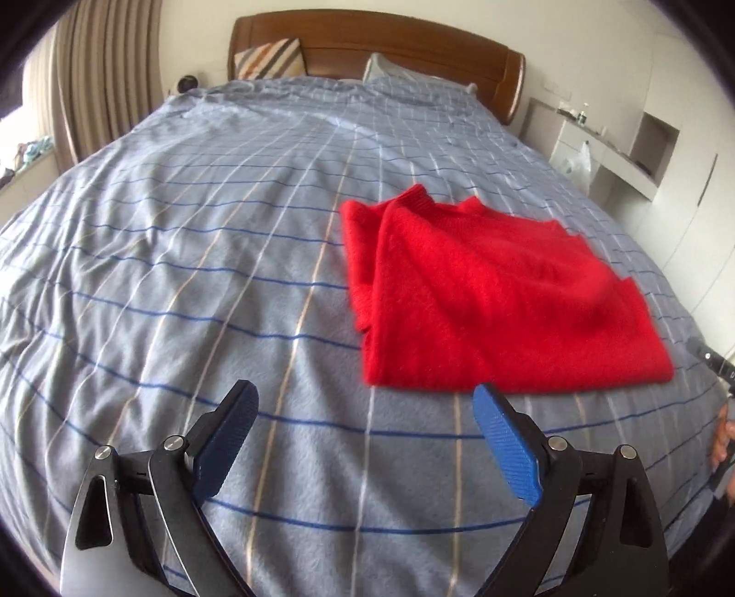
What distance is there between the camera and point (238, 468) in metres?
0.111

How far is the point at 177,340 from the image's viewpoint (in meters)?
0.150

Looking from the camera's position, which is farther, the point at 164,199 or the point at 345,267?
the point at 164,199

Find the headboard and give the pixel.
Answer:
(377, 46)

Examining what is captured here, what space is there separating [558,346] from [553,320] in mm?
20

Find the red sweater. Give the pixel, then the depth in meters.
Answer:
[487, 299], 0.180 meters

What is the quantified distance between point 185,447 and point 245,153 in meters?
0.440

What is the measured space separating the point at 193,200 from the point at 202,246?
102 millimetres

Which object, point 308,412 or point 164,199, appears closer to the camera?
point 308,412

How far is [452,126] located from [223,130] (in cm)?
72.5

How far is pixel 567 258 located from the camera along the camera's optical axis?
27.5 centimetres

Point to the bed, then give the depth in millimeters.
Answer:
(184, 257), 202 millimeters

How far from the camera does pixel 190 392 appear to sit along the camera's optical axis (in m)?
0.131

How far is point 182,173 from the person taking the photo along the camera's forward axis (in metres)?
0.305

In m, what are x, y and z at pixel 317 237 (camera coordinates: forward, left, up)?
(0.240, 0.041, 0.059)

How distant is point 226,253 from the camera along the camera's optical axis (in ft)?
0.689

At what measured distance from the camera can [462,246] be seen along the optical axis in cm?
20.5

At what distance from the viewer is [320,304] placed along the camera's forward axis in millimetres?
188

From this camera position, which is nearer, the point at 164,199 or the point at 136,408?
the point at 136,408

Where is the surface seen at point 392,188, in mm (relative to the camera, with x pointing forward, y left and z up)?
(335, -36, 146)
